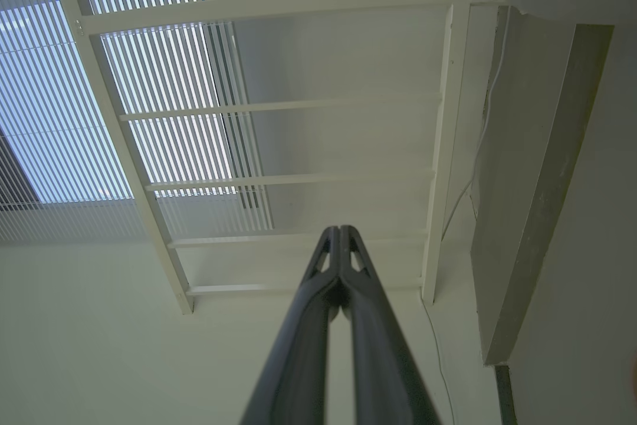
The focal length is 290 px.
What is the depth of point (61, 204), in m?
1.112
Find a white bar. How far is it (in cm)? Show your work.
Location: (245, 110)
Edge pixels: (119, 116), (440, 96)
Span in pixels = √((440 - 119)² + (116 - 96)²) = 322 px
Physical span ≈ 78.6 cm
Depth = focal length · physical span / span in pixels = 290 · 78.6 / 322 = 70.8 cm
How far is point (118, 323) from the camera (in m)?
1.022
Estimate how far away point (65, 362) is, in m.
0.980
